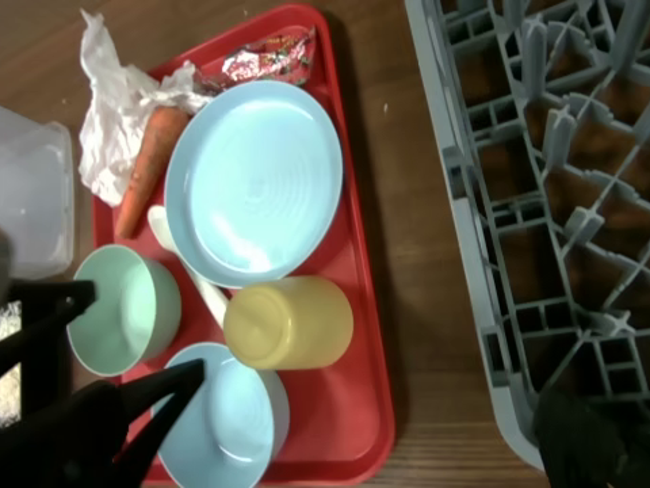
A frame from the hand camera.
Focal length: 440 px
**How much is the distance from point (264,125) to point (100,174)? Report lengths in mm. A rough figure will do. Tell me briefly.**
Approximately 184 mm.

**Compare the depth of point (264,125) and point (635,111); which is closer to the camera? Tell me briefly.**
The closer one is point (635,111).

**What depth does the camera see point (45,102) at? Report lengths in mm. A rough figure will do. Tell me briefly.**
It's about 565 mm away.

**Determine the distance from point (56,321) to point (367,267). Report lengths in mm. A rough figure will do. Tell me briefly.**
Estimated: 205 mm.

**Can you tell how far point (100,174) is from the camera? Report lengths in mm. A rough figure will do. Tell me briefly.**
I'd estimate 449 mm.

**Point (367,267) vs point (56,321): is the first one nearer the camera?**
No.

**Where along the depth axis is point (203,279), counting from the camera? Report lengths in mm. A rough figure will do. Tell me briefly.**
Its depth is about 402 mm.

